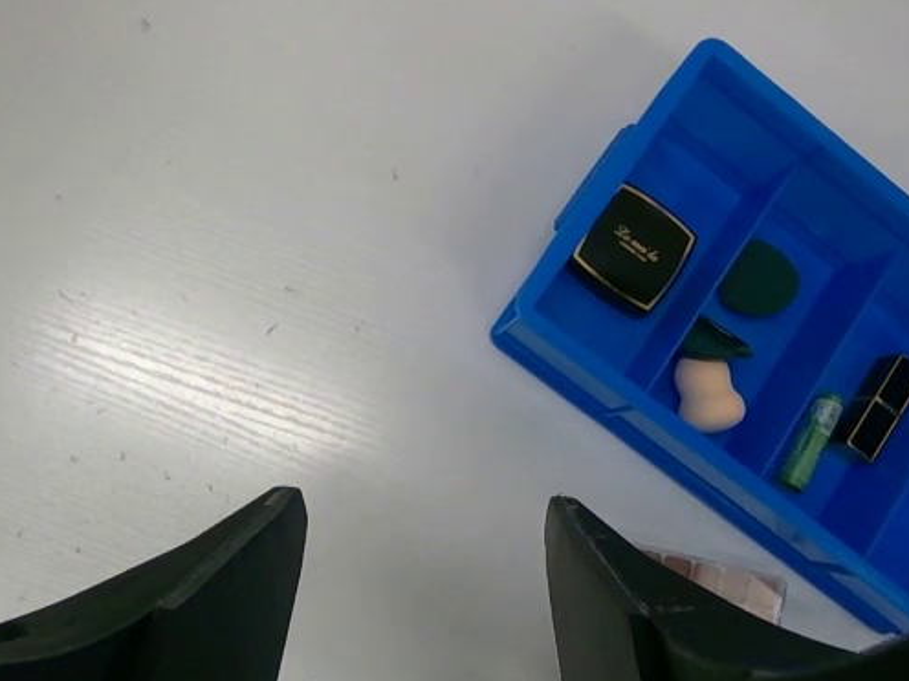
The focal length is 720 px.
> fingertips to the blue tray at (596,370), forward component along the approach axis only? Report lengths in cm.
It's 17.2 cm.
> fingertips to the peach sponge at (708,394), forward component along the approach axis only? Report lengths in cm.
It's 20.6 cm.
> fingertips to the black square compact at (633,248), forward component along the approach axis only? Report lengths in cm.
It's 28.2 cm.
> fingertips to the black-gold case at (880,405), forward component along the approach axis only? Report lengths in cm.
It's 22.3 cm.
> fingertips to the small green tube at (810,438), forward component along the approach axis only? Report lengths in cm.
It's 20.4 cm.
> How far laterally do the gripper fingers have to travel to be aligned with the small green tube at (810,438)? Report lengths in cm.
That's 23.4 cm to the right.
